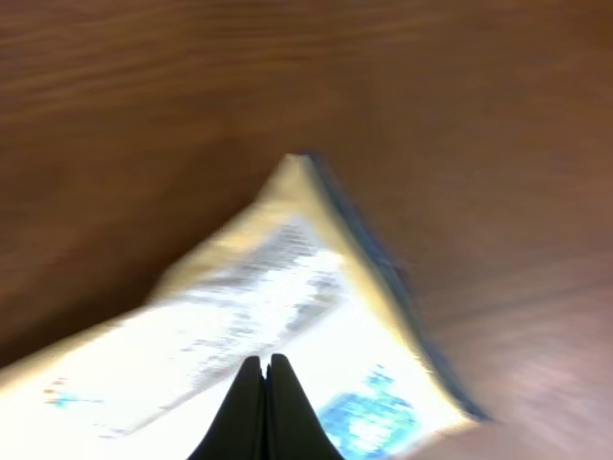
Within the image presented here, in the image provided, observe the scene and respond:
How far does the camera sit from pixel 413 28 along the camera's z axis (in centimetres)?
22.6

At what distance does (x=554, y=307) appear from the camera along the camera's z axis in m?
0.229

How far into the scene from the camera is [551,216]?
233mm

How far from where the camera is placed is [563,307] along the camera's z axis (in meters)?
0.230

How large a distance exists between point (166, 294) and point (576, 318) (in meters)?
0.212

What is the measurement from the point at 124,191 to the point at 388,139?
0.134 m

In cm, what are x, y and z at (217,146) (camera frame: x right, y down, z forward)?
(-4.4, -4.1, 20.1)

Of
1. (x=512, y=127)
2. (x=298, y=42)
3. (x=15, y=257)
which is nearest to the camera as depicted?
(x=15, y=257)

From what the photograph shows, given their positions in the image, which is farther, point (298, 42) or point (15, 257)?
point (298, 42)

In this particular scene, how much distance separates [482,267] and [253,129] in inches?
5.40

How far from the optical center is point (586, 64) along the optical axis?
24.5 centimetres

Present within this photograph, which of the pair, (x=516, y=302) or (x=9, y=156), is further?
(x=516, y=302)

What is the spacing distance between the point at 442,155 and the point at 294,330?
11.9cm

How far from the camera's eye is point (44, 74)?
187mm

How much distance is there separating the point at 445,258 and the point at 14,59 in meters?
0.233

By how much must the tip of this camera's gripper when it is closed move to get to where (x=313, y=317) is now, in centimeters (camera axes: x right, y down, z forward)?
(1.2, 0.7, 10.1)

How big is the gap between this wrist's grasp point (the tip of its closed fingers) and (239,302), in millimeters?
94

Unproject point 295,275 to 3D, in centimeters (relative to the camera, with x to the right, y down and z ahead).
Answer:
(-0.6, 2.1, 19.5)

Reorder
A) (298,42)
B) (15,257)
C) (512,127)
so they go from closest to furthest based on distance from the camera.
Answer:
(15,257)
(298,42)
(512,127)

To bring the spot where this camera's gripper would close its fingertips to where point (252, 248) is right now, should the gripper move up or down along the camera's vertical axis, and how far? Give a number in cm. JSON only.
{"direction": "up", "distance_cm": 2.5}

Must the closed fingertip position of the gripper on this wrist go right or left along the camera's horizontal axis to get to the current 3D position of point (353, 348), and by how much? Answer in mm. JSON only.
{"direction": "right", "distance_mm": 31}

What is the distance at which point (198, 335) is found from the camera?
18.1cm

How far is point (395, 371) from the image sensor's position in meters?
0.204

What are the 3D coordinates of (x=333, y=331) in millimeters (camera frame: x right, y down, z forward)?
(12, 48, 198)

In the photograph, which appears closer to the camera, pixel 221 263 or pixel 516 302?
pixel 221 263

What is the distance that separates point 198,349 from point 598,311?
21.0cm

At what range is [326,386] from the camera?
195 mm
